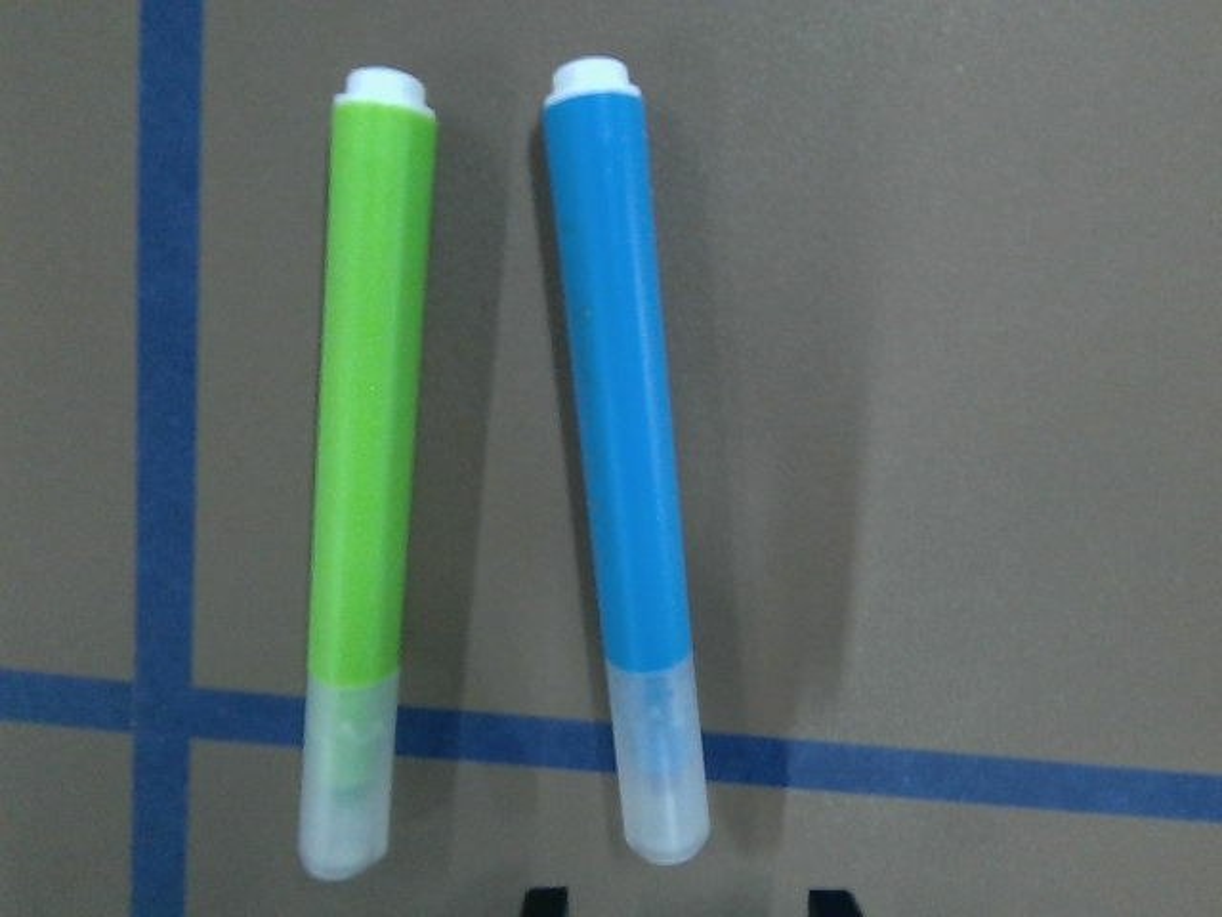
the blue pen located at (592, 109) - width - 15 millimeters
